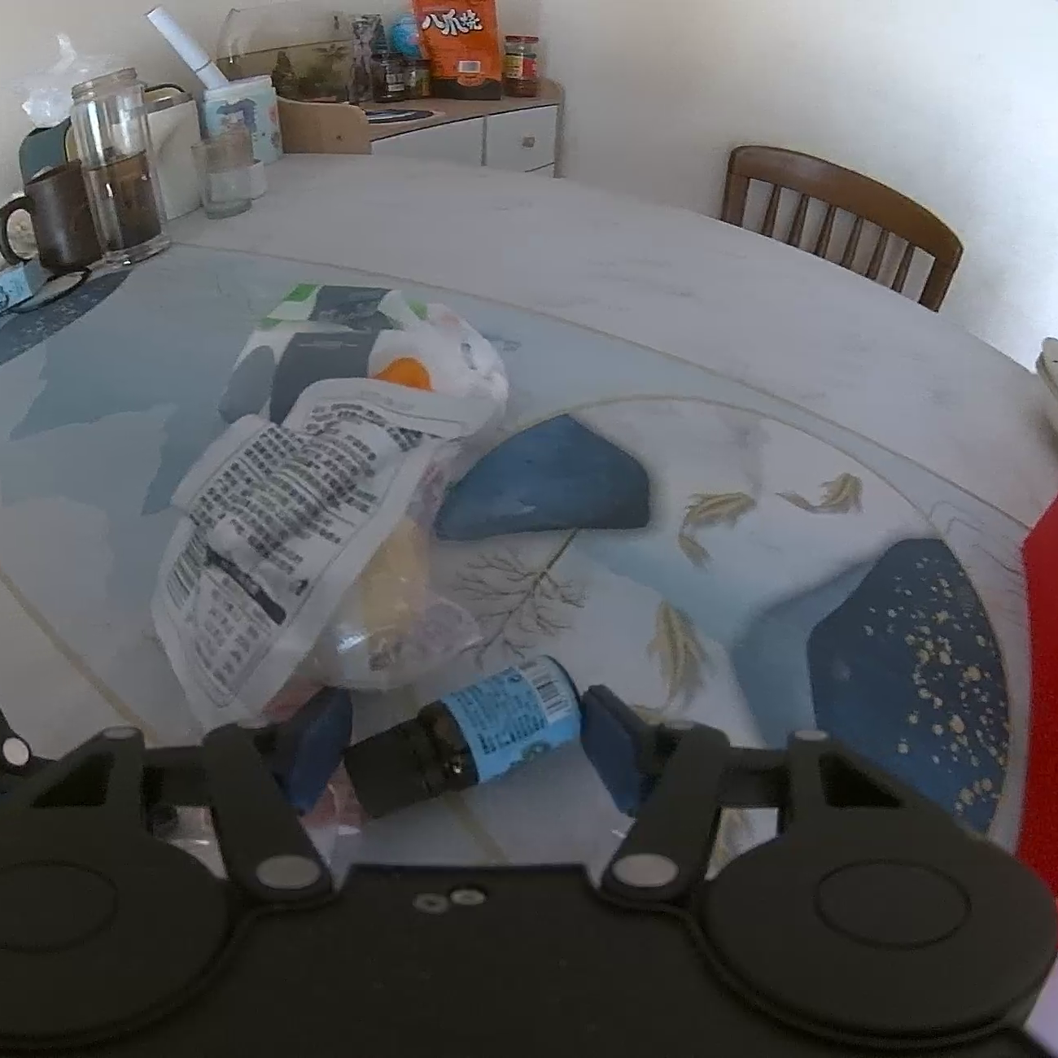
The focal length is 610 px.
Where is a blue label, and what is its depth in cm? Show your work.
Pixel: (516, 714)
Edges: (465, 738), (573, 687)
Span in the image = √((573 − 465)² + (738 − 687)²) = 119 px
Actual span ≈ 3.0 cm
Depth = focal length × actual span / span in the image = 610 × 3.0 / 119 = 15.4 cm
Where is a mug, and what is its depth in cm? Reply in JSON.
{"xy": [55, 200], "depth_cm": 37.1}
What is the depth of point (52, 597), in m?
0.196
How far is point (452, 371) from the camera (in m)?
0.215
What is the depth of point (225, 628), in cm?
13.9
